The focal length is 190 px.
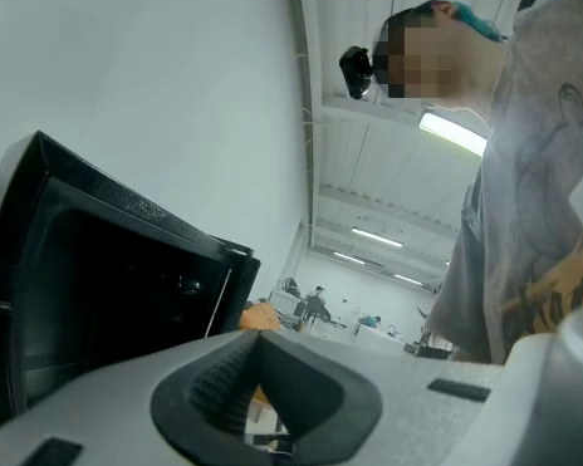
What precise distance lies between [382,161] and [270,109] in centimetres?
168.8

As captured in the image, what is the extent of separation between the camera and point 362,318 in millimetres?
5000

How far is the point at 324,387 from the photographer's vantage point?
0.204 ft

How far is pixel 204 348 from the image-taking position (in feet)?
0.242

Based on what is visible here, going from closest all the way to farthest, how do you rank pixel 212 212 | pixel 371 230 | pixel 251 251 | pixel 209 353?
pixel 209 353, pixel 251 251, pixel 212 212, pixel 371 230

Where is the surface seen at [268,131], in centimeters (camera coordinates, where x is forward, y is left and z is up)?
(118.8, 14.0, 68.6)

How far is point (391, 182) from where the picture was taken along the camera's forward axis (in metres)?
2.576

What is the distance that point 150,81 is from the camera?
0.356 m

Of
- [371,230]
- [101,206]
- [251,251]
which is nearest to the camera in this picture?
[101,206]

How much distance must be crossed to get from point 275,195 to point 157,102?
133.9cm

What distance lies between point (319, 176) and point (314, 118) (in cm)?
124.4

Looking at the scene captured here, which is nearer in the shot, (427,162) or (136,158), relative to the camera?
(136,158)

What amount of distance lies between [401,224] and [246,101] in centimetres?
330.6

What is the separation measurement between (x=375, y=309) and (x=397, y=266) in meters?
1.334

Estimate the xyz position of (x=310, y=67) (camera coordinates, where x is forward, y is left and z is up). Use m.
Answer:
(1.290, -0.204, 1.350)

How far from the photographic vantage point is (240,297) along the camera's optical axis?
36.5cm

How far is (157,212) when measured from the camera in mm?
156

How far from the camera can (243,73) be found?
2.417ft

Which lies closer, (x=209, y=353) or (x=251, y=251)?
(x=209, y=353)

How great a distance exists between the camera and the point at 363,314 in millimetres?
5019

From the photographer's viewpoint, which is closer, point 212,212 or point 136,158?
point 136,158

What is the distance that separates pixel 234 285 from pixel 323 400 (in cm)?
33.1

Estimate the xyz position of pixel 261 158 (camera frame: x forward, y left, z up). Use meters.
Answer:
(1.217, 0.188, 0.500)
